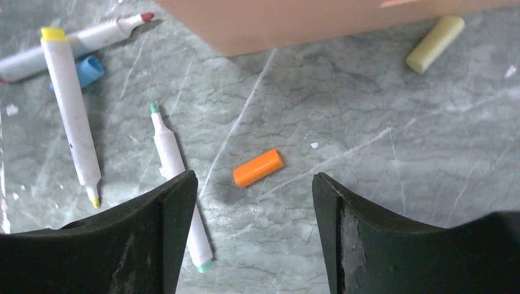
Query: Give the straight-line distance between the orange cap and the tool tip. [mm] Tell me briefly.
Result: The distance from the fingertips to the orange cap is 18mm.
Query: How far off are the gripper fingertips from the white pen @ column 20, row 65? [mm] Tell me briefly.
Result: The gap between the jaw tips and the white pen @ column 20, row 65 is about 161mm.
